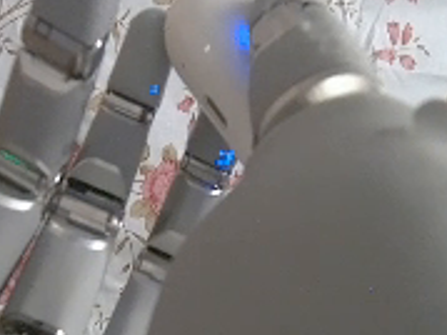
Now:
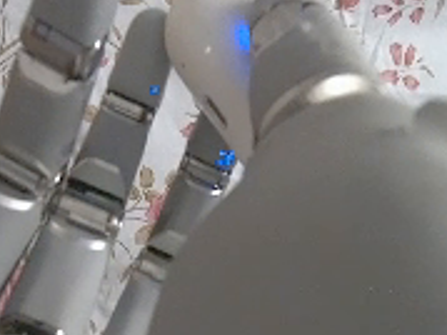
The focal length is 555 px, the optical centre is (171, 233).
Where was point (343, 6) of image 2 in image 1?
out of view
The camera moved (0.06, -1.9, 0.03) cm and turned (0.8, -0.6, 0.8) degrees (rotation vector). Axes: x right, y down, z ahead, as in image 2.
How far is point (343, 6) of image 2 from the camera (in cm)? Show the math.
In image 1: out of view, so can't triangulate
Depth by eye ≈ 64.7 cm
